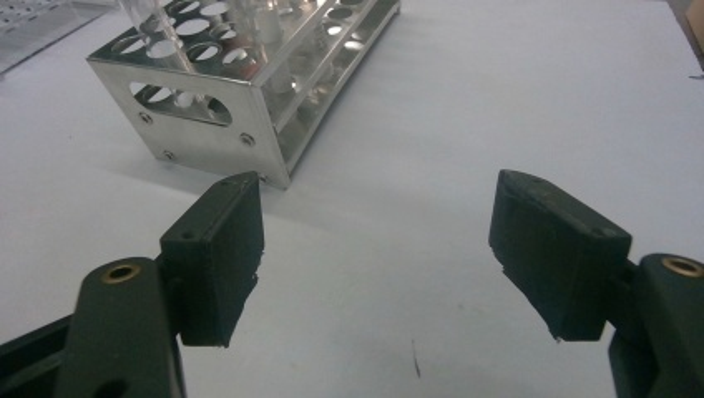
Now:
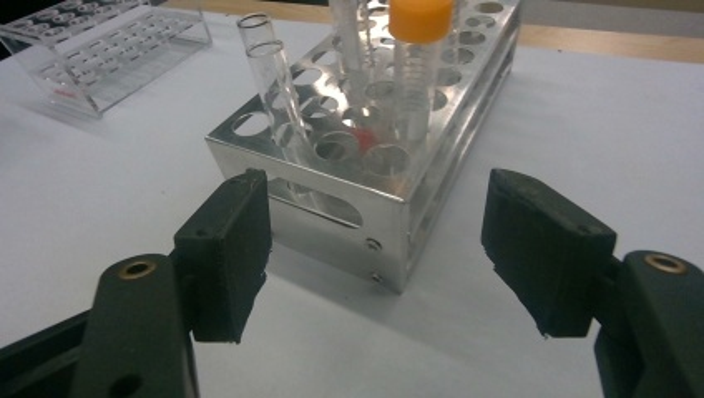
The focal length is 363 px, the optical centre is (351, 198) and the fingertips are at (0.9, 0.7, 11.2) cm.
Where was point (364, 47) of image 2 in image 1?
out of view
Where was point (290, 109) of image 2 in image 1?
[167, 31]
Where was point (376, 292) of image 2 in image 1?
[262, 191]
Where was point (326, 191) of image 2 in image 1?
[194, 90]
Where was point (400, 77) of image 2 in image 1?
out of view
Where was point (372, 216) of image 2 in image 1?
[236, 107]
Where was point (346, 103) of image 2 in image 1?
[214, 24]
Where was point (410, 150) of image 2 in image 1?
[265, 49]
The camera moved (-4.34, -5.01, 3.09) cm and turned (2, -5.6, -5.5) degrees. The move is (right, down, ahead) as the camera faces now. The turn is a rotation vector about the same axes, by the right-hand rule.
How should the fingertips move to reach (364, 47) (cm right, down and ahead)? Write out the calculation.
In image 1: out of view, so can't triangulate
Estimated depth: about 19.2 cm
Right of the camera = (x - centre x) * depth / focal length = (364 - 351) * 19.2 / 363 = 0.7 cm
Down from the camera = (y - centre y) * depth / focal length = (47 - 198) * 19.2 / 363 = -8.0 cm
Offset = (right, down, depth) - fingertips = (0.7, -8.0, 19.2) - (0.9, 0.7, 11.2) = (-0.2, -8.7, 8.0) cm
Between the fingers? no
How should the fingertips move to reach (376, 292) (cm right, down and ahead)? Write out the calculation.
In image 1: (262, 191)
Lens distortion: small
With the camera's turn undone = (262, 191) rotated by (-2, 5.6, 5.5) degrees = (299, 197)
Shift in y = 197 - 292 = -95 px
Pixels from centre = 197 - 198 = -1 px
Depth = (focal length * move down - pixels from centre * move ahead) / shift = (363 * (-5.01) - (-1) * 3.09) / (-95) = (-1818.63 - (-3.09)) / (-95) = -1815.54 / (-95) = 19.1 cm
Right of the camera = (x - centre x) * depth / focal length = (376 - 351) * 19.1 / 363 = 1.3 cm
Down from the camera = (y - centre y) * depth / focal length = (292 - 198) * 19.1 / 363 = 4.9 cm
Offset = (right, down, depth) - fingertips = (1.3, 4.9, 19.1) - (0.9, 0.7, 11.2) = (0.4, 4.2, 7.9) cm
Between the fingers? no
